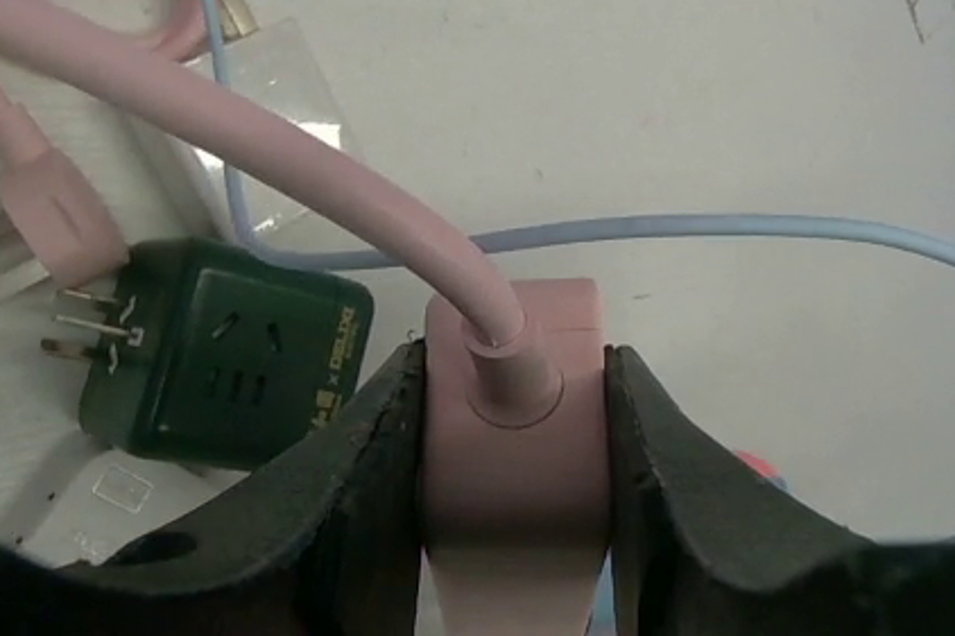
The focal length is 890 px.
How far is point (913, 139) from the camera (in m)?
0.610
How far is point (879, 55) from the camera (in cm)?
58.2
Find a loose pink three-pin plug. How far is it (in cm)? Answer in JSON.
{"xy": [28, 218], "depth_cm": 21.8}
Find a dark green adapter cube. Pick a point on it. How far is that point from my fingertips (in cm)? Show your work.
Where the fingertips would meet: pixel (524, 359), depth ~ 14.8 cm
Dark green adapter cube: pixel (220, 354), depth ~ 22.3 cm
Forward = object depth - fingertip depth = 22.3 - 14.8 = 7.5 cm
Right of the fingertips ~ -8.1 cm
Down from the fingertips ~ 1.1 cm
Distance = sqrt(forward**2 + right**2 + down**2) = sqrt(7.5**2 + (-8.1)**2 + 1.1**2) = 11.1 cm
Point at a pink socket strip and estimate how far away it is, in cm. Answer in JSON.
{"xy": [508, 614], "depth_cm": 15.0}
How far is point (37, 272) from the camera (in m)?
0.241
